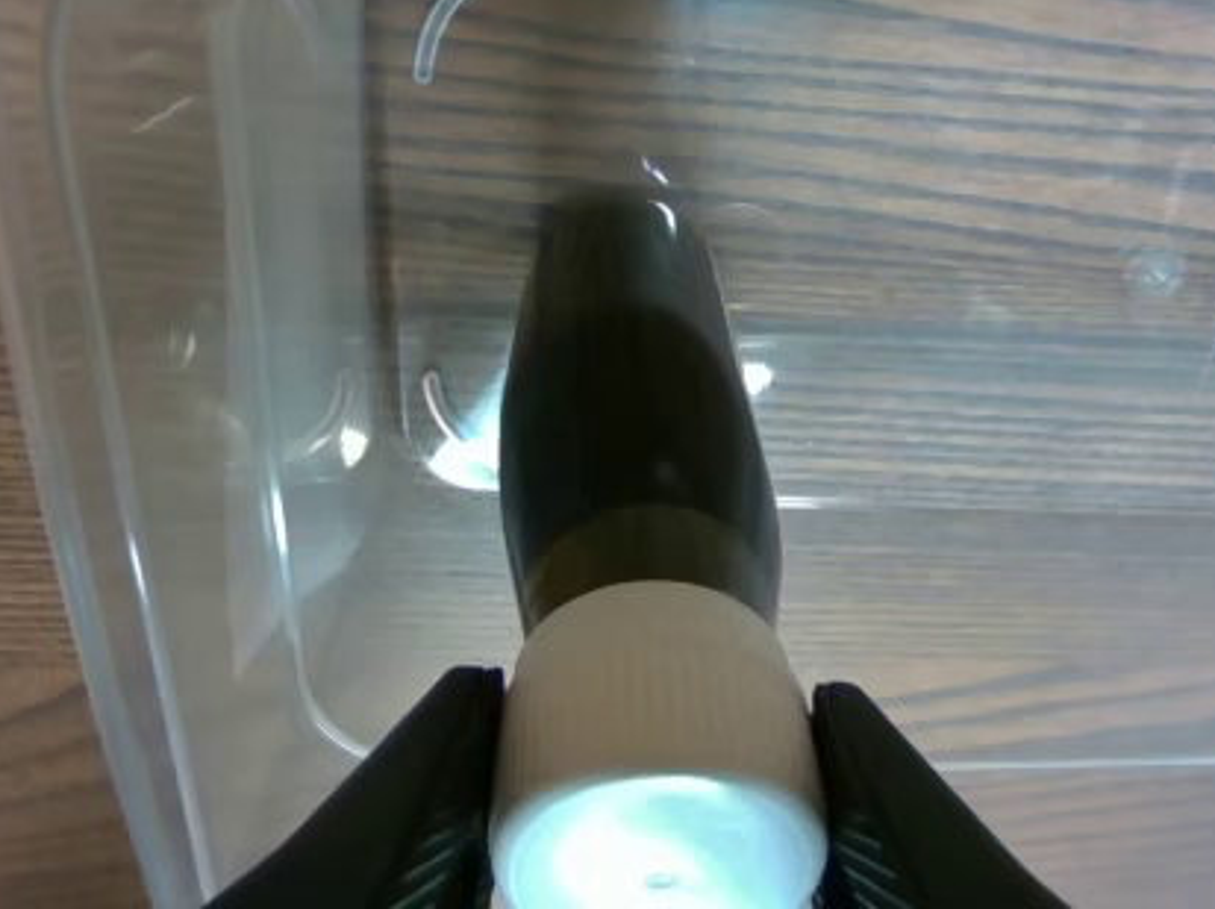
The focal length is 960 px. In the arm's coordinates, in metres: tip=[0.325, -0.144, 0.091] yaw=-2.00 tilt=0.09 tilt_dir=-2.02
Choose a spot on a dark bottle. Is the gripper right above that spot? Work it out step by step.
Dark bottle: pixel (631, 457)
Spot straight below the gripper: (641, 720)
Gap right in the picture ≈ 0.001 m
Gap up in the picture ≈ 0.018 m
Picture right, in the arm's axes = (cos(yaw), sin(yaw)) = (cos(-2.00), sin(-2.00)) = (-0.416, -0.909)
Picture up, in the arm's axes = (-sin(yaw), cos(yaw)) = (0.909, -0.416)
Move = gap right × picture right + gap up × picture up = 0.001 × (-0.416, -0.909) + 0.018 × (0.909, -0.416) = (0.016, -0.008) m
Target = tip + move = (0.325, -0.144) + (0.016, -0.008) = (0.341, -0.152) m
Length of the move = √(0.016² + (-0.008)²) = 0.018 m
Lined up (within 0.02 m)? 0.018 < 0.02, so yes
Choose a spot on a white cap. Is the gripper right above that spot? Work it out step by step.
White cap: pixel (657, 816)
Spot straight below the gripper: (641, 720)
Gap right in the picture ≈ -0.001 m
Gap up in the picture ≈ 0.009 m (measured in the arm's xy plane; from this camera angle, the point appears below the landing spot)
Picture right, in the arm's axes = (cos(yaw), sin(yaw)) = (cos(-2.00), sin(-2.00)) = (-0.416, -0.909)
Picture up, in the arm's axes = (-sin(yaw), cos(yaw)) = (0.909, -0.416)
Move = gap right × picture right + gap up × picture up = -0.001 × (-0.416, -0.909) + 0.009 × (0.909, -0.416) = (0.009, -0.003) m
Target = tip + move = (0.325, -0.144) + (0.009, -0.003) = (0.334, -0.147) m
Length of the move = √(0.009² + (-0.003)²) = 0.009 m
Lined up (within 0.02 m)? 0.009 < 0.02, so yes
